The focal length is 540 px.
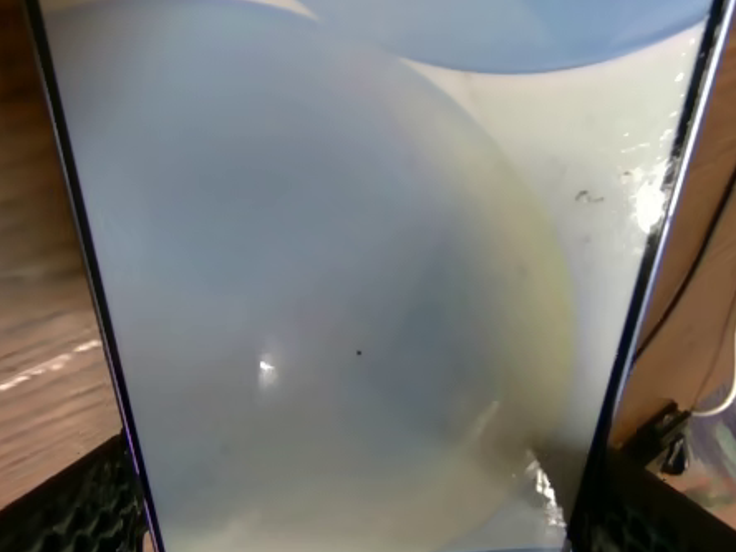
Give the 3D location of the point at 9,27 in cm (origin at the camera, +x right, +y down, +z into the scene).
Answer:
(-7.2, -5.0, 10.7)

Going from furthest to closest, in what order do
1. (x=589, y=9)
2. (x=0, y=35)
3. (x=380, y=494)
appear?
1. (x=0, y=35)
2. (x=380, y=494)
3. (x=589, y=9)

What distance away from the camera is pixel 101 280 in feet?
0.23

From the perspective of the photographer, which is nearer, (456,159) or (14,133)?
(456,159)

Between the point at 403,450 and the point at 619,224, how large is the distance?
0.04m

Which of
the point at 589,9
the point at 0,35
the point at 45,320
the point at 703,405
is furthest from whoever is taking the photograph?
the point at 703,405

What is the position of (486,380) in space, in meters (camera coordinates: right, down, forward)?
(0.017, 0.015, 0.077)

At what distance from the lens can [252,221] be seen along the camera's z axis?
6.7cm

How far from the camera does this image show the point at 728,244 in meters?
0.40

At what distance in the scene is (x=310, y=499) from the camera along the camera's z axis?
0.286 feet

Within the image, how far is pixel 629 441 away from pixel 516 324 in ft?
1.66

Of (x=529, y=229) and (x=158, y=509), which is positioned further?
(x=158, y=509)

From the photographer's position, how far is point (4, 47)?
109 millimetres

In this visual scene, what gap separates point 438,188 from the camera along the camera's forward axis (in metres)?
0.07

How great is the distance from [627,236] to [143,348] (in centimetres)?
6.6

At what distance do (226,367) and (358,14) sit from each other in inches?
1.94

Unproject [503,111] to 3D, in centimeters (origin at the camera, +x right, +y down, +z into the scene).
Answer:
(1.5, -1.8, 6.0)

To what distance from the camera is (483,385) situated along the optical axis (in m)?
0.08

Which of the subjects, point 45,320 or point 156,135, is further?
point 45,320

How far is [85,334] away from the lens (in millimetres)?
149

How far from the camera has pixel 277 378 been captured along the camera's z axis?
0.08 metres

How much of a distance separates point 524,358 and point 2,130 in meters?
0.12

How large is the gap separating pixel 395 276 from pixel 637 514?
0.05 metres
